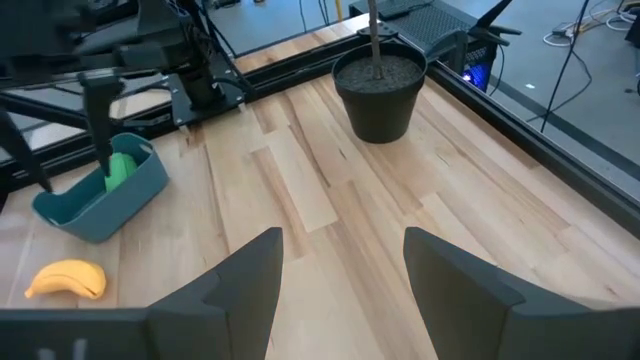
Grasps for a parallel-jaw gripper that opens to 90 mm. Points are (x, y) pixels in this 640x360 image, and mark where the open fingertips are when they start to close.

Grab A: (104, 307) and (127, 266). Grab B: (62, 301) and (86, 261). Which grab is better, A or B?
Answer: B

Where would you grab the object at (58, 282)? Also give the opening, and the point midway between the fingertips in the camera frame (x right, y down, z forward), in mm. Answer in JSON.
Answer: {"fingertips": [[67, 305], [94, 259]], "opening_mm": 58, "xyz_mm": [-283, 119, 386]}

